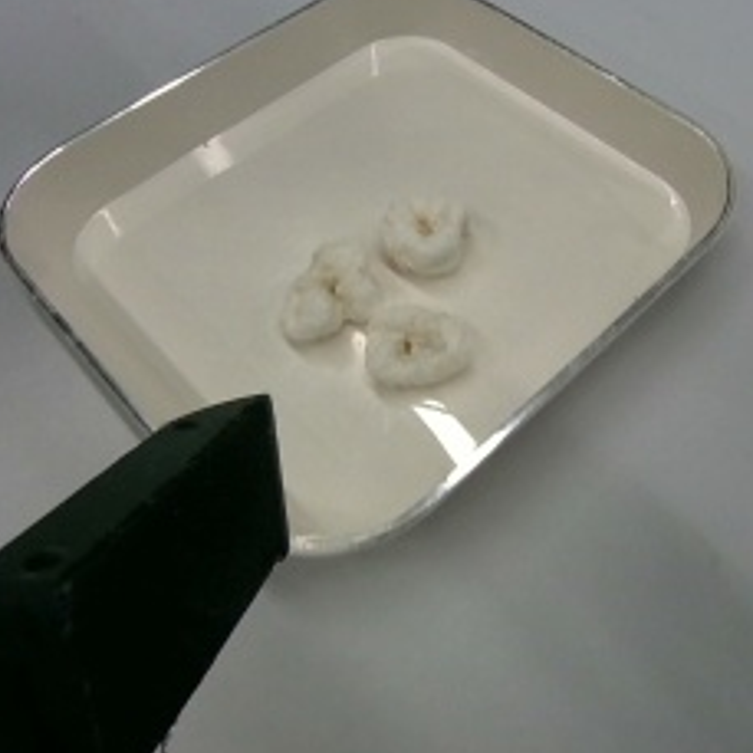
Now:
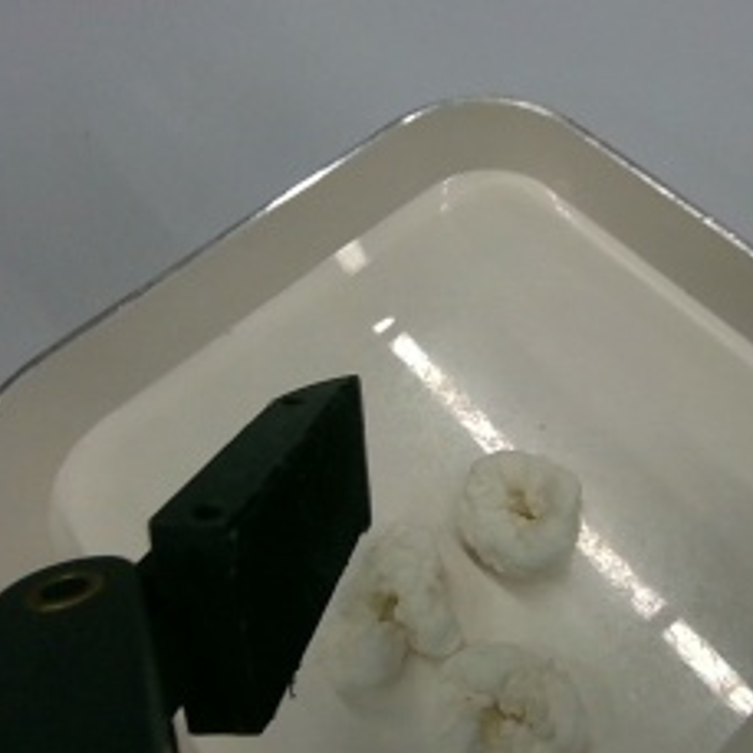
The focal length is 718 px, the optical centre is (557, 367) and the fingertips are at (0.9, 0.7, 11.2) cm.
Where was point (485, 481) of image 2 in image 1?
[399, 210]
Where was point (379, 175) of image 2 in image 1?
[321, 34]
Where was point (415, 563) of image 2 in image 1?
[350, 255]
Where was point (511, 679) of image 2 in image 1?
[417, 319]
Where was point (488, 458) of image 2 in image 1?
[401, 198]
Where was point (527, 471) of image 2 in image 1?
[429, 203]
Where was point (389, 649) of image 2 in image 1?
[331, 308]
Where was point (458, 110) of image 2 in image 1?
out of view
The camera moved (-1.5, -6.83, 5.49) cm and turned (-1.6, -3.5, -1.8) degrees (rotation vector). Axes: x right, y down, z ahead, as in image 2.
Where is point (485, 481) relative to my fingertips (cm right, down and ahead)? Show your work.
Same point in image 1: (399, 210)
Lens distortion: small
Corrected for the turn = (399, 210) rotated by (1.6, 3.5, 1.8) degrees = (449, 187)
Disparity in y = 187 - 481 = -294 px
Pixels from centre = 187 - 367 = -180 px
Depth = (focal length × move down - pixels from centre × move ahead) / disparity = (718 × (-6.83) - (-180) × 5.49) / (-294) = (-4903.94 - (-988.2)) / (-294) = -3915.74 / (-294) = 13.3 cm
Right of the camera = (x - centre x) × depth / focal length = (485 - 557) × 13.3 / 718 = -1.3 cm
Down from the camera = (y - centre y) × depth / focal length = (481 - 367) × 13.3 / 718 = 2.1 cm
Offset = (right, down, depth) - fingertips = (-1.3, 2.1, 13.3) - (0.9, 0.7, 11.2) = (-2.2, 1.4, 2.1) cm
Between the fingers? no
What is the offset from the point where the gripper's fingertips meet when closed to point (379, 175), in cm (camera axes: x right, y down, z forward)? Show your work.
Same point in image 1: (321, 34)
Lens distortion: small
Corrected for the turn = (321, 34) rotated by (1.6, 3.5, 1.8) degrees = (377, 9)
Disparity in y = 9 - 175 = -166 px
Pixels from centre = 9 - 367 = -358 px
Depth = (focal length × move down - pixels from centre × move ahead) / disparity = (718 × (-6.83) - (-358) × 5.49) / (-166) = (-4903.94 - (-1965.42)) / (-166) = -2938.52 / (-166) = 17.7 cm
Right of the camera = (x - centre x) × depth / focal length = (379 - 557) × 17.7 / 718 = -4.4 cm
Down from the camera = (y - centre y) × depth / focal length = (175 - 367) × 17.7 / 718 = -4.7 cm
Offset = (right, down, depth) - fingertips = (-4.4, -4.7, 17.7) - (0.9, 0.7, 11.2) = (-5.3, -5.4, 6.5) cm
Between the fingers? no
